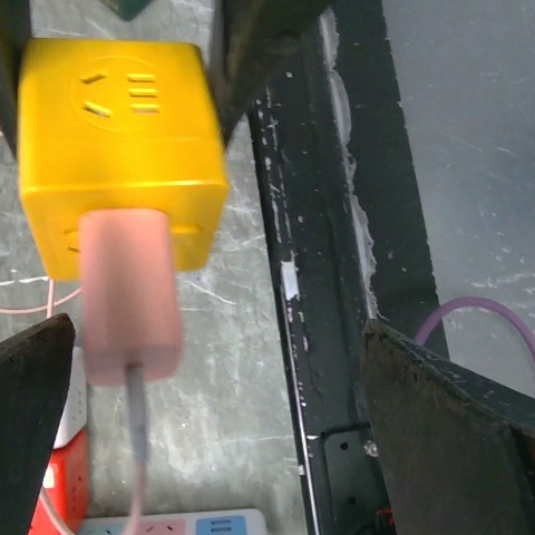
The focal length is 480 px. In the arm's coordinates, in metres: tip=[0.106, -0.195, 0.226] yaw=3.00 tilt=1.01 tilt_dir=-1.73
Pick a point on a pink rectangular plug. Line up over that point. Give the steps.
Pink rectangular plug: at (128, 294)
Going straight down, the gripper lands at: (220, 328)
Error right in the image ≈ -0.023 m
Error up in the image ≈ 0.008 m
Image right, in the arm's axes = (cos(yaw), sin(yaw)) = (cos(3.00), sin(3.00)) = (-0.990, 0.141)
Image up, in the arm's axes = (-sin(yaw), cos(yaw)) = (-0.141, -0.990)
Move = error right × image right + error up × image up = -0.023 × (-0.990, 0.141) + 0.008 × (-0.141, -0.990) = (0.022, -0.011) m
Target = tip + move = (0.106, -0.195) + (0.022, -0.011) = (0.128, -0.206) m
Length of the move = √(0.022² + (-0.011)²) = 0.025 m
Lined up before moving (within 0.02 m)? 0.025 ≥ 0.02, so no
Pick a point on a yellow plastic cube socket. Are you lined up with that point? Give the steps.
Yellow plastic cube socket: at (123, 124)
Going straight down, the gripper lands at: (220, 328)
Error right in the image ≈ -0.028 m
Error up in the image ≈ 0.059 m
Image right, in the arm's axes = (cos(yaw), sin(yaw)) = (cos(3.00), sin(3.00)) = (-0.990, 0.141)
Image up, in the arm's axes = (-sin(yaw), cos(yaw)) = (-0.141, -0.990)
Move = error right × image right + error up × image up = -0.028 × (-0.990, 0.141) + 0.059 × (-0.141, -0.990) = (0.019, -0.062) m
Target = tip + move = (0.106, -0.195) + (0.019, -0.062) = (0.125, -0.257) m
Length of the move = √(0.019² + (-0.062)²) = 0.065 m
Lined up (within 0.02 m)? 0.065 ≥ 0.02, so no
